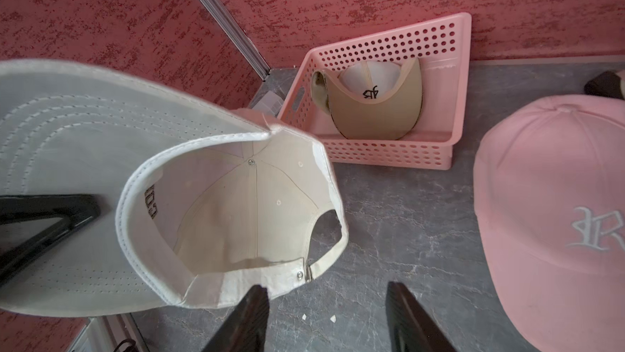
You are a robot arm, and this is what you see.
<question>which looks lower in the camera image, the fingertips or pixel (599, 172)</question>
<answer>the fingertips</answer>
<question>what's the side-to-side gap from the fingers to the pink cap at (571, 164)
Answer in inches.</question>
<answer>9.1 in to the right</answer>
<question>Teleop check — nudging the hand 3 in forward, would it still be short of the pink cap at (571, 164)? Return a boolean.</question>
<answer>true</answer>
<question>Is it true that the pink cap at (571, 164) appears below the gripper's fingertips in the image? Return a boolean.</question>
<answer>false</answer>
